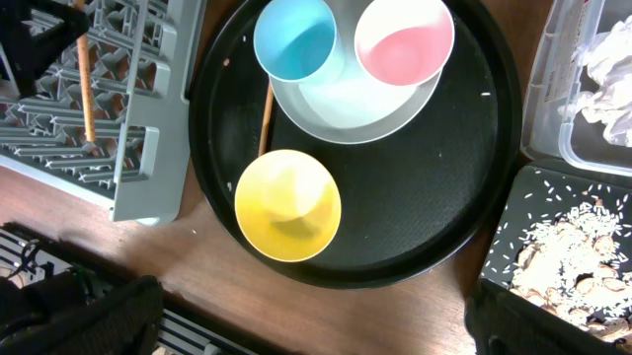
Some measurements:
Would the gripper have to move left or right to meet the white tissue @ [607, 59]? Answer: Right
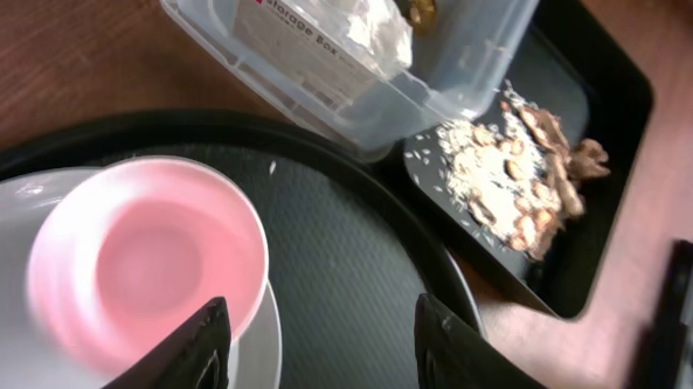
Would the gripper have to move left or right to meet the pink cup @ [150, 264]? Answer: Left
